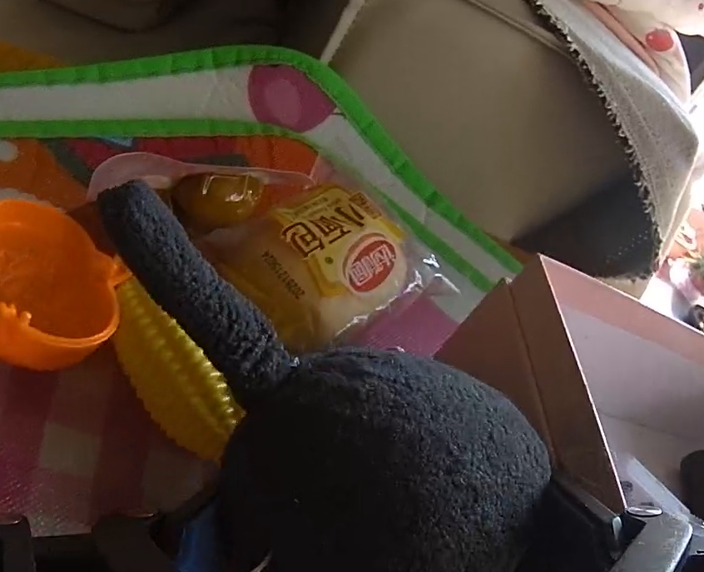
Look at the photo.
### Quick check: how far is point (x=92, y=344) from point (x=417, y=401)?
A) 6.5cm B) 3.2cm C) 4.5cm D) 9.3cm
D)

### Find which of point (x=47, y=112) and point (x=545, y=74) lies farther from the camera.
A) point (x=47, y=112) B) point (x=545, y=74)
B)

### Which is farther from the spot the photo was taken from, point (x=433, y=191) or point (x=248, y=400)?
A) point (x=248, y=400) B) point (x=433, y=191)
B)

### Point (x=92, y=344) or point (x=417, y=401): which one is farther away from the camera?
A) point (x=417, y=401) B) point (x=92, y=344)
B)

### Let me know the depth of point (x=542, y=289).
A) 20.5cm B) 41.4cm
A)

